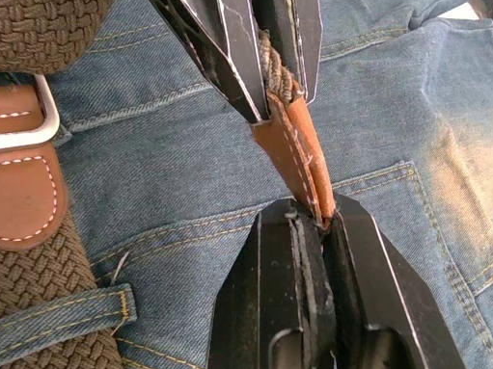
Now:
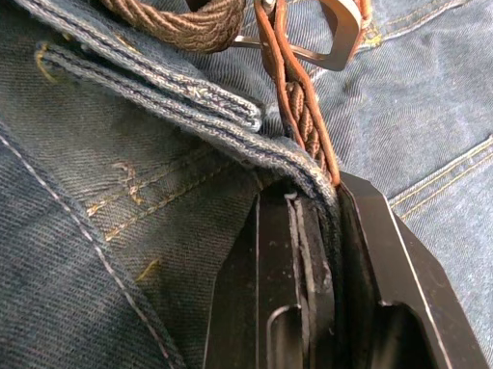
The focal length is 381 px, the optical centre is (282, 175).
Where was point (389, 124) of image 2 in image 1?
hidden
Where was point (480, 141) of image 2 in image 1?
[382, 167]
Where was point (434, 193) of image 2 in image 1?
hidden
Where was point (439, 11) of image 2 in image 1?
[364, 45]
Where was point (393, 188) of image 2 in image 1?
[257, 195]
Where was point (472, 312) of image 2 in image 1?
hidden
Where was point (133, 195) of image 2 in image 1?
moved
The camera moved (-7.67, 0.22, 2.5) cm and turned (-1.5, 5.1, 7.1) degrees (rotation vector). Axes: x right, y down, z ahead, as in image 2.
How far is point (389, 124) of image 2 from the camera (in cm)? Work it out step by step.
In image 1: hidden, so can't triangulate
Depth ≈ 17.9 cm
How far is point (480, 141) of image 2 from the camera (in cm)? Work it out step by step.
In image 1: (382, 167)
Lens distortion: small
Without the rotation = (382, 167) rotated by (1.5, -5.1, -7.1) degrees = (344, 147)
Parallax in x = 344 − 480 = -136 px
Pixels from centre = 344 − 282 = 62 px
Depth = (focal length × move right − pixels from centre × move ahead) ÷ parallax = (381 × (-7.67) − 62 × 2.5) ÷ (-136) = (-2922.27 − 155) ÷ (-136) = -3077.27 ÷ (-136) = 22.6 cm
